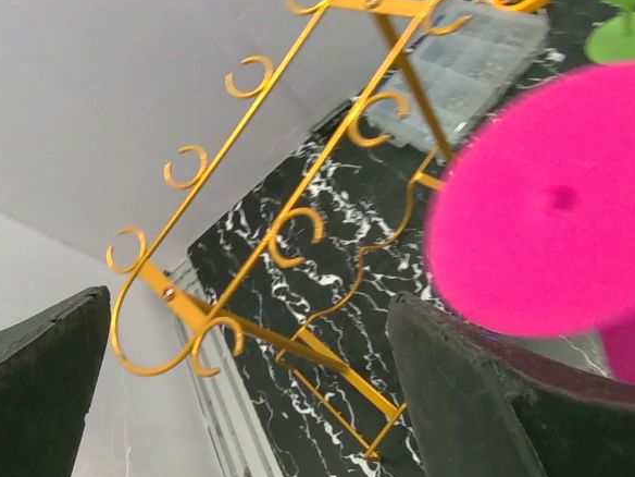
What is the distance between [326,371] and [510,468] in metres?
0.567

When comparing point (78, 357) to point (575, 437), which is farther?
point (78, 357)

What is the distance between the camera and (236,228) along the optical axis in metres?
0.782

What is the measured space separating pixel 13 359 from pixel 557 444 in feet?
0.307

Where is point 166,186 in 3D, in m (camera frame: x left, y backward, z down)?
(0.227, -0.686, -0.078)

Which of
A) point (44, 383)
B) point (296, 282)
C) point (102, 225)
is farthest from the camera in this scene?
point (296, 282)

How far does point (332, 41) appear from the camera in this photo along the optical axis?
0.727 m

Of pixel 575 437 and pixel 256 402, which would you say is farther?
pixel 256 402

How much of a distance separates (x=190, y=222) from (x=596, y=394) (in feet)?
2.325

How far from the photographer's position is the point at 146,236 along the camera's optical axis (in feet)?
2.316

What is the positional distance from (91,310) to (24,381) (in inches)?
1.56

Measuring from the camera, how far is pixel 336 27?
721mm

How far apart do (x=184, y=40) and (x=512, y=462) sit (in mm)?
637

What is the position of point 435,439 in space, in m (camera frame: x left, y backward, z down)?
(-0.028, -0.116, 0.048)

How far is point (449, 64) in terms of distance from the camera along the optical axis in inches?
26.79

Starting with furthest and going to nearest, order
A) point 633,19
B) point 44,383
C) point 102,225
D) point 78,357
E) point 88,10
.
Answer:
point 102,225 → point 633,19 → point 88,10 → point 78,357 → point 44,383

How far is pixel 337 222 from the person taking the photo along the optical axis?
727 millimetres

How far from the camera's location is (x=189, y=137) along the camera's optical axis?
2.196 feet

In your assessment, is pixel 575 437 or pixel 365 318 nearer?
pixel 575 437

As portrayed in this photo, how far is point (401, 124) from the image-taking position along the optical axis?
70.4 centimetres

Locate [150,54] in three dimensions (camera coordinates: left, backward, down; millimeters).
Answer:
(217, -589, -239)

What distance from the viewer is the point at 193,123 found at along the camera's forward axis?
0.663 m

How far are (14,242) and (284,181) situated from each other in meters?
0.414
